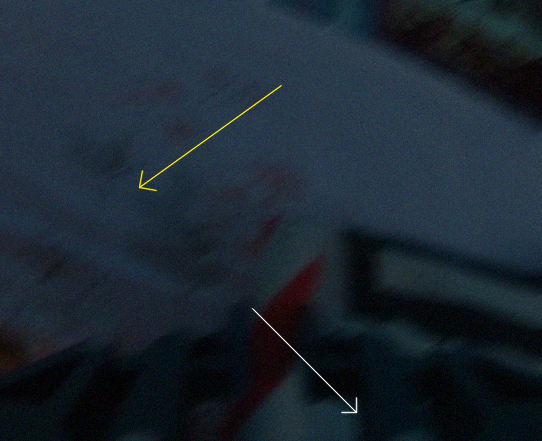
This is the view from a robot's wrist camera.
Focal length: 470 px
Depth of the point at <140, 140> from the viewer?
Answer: approximately 8.2 in
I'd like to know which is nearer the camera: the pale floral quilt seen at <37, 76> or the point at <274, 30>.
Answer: the pale floral quilt seen at <37, 76>
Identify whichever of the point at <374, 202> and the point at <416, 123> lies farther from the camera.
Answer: the point at <416, 123>
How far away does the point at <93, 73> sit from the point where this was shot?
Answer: approximately 9.0 in
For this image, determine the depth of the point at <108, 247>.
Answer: approximately 6.6 in
